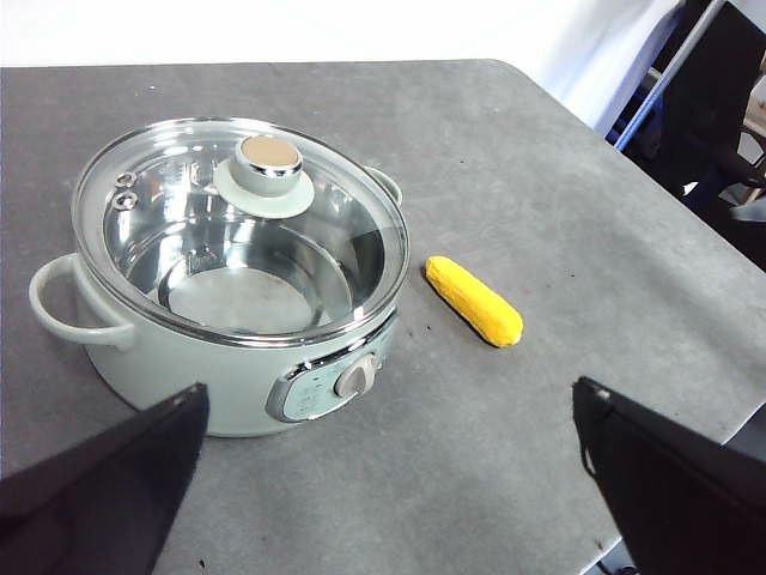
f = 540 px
<question>Which vertical line of a 3x3 composition grid lies farther from the lid: right or left?</question>
<answer>right</answer>
<question>Starting your eye at the corn in the image and moving it to the lid, does your gaze move left or right?</question>
<answer>left</answer>
